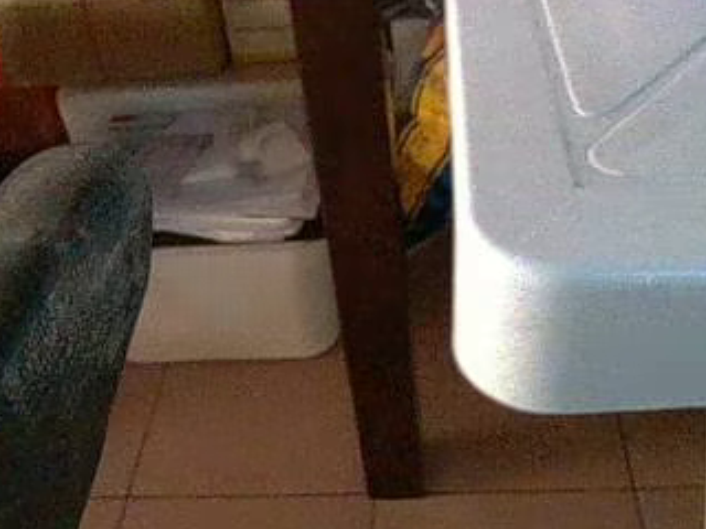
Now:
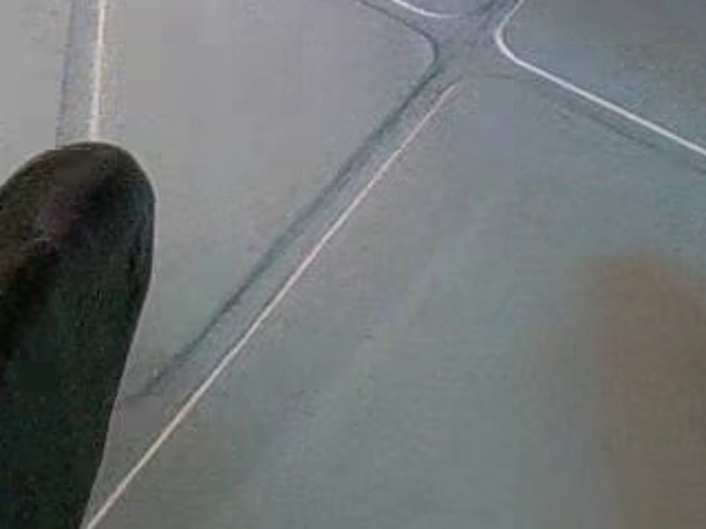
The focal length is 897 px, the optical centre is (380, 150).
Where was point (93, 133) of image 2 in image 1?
[555, 39]
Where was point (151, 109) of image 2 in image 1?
[580, 31]
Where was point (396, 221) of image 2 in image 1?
out of view
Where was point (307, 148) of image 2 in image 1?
[664, 45]
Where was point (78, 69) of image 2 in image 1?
[539, 17]
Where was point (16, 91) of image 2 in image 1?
[511, 25]
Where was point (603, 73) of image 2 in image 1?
out of view
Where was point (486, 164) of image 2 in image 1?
out of view
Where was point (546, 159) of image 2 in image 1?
out of view
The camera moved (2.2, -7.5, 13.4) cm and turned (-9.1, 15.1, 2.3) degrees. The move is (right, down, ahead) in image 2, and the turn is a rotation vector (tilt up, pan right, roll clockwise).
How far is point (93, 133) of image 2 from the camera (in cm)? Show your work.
In image 1: (555, 39)
Lens distortion: small
Corrected for the turn = (555, 39) rotated by (9.1, -15.1, -2.3) degrees = (310, -110)
Shift in y = -110 - 133 = -243 px
Pixels from centre = -110 - 150 = -260 px
Depth = (focal length × move down - pixels from centre × move ahead) / shift = (897 × (-7.5) - (-260) × 13.4) / (-243) = (-6727.5 - (-3484)) / (-243) = -3243.5 / (-243) = 13.3 cm
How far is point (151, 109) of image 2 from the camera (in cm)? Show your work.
In image 1: (580, 31)
Lens distortion: small
Corrected for the turn = (580, 31) rotated by (9.1, -15.1, -2.3) degrees = (335, -118)
Shift in y = -118 - 109 = -227 px
Pixels from centre = -118 - 150 = -268 px
Depth = (focal length × move down - pixels from centre × move ahead) / shift = (897 × (-7.5) - (-268) × 13.4) / (-227) = (-6727.5 - (-3591.2)) / (-227) = -3136.3 / (-227) = 13.8 cm
